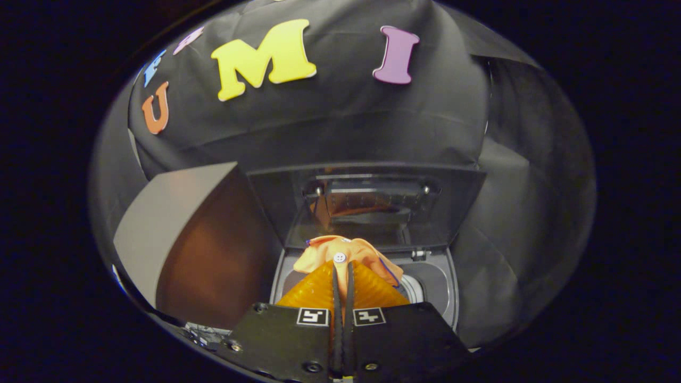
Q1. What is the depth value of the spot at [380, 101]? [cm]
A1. 48.4

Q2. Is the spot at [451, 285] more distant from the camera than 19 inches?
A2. no

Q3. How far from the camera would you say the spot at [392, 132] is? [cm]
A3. 56.4

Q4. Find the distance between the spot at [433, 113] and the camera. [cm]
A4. 47.4

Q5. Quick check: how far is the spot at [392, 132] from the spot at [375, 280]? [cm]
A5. 58.0

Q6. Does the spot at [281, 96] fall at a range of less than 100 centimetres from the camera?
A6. yes

